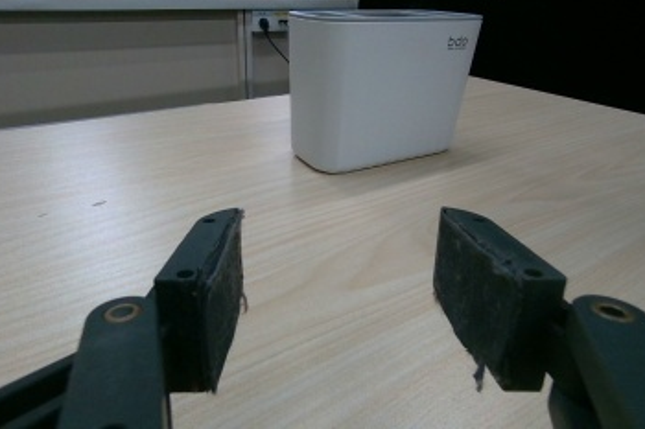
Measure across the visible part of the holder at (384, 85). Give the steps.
Actual span ~ 14.4 cm
Edges: (290, 92), (463, 92)
Apparent span = 463 - 290 = 173 px
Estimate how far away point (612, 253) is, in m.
0.23
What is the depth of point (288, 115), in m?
0.45
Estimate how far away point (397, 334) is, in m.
0.17
